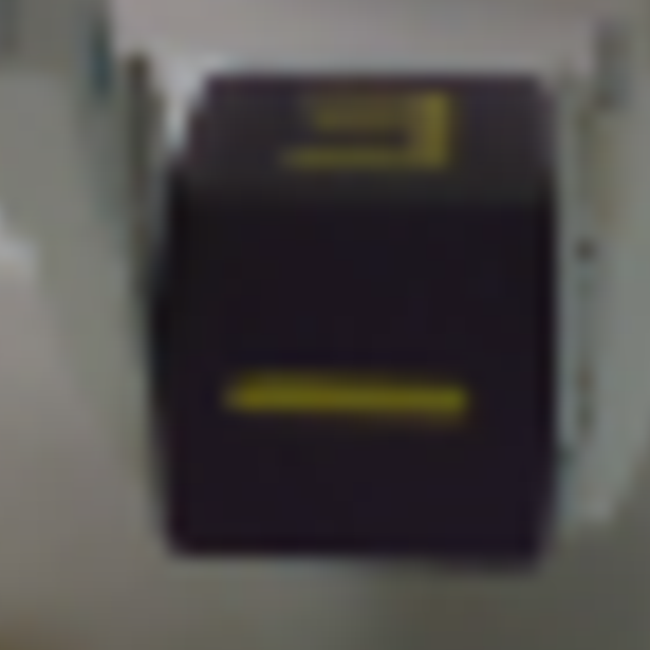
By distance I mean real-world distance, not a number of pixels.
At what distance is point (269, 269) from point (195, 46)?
0.111 metres

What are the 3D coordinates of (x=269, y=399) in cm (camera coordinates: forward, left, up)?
(17.1, 0.5, -0.7)

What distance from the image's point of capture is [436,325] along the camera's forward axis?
0.550 ft

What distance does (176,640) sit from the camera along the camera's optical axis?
20.3 centimetres

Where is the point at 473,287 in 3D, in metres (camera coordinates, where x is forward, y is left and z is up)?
(0.166, -0.013, 0.003)

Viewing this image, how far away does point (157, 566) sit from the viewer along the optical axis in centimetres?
20.9

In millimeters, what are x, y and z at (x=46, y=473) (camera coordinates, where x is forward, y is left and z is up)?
(219, 31, -17)

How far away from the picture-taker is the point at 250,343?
0.170 m

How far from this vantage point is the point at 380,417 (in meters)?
0.171

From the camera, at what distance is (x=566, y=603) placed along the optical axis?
0.676 feet

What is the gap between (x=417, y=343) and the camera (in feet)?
0.552

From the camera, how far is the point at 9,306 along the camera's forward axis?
237mm

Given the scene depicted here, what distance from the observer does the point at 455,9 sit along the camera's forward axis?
27.8 cm
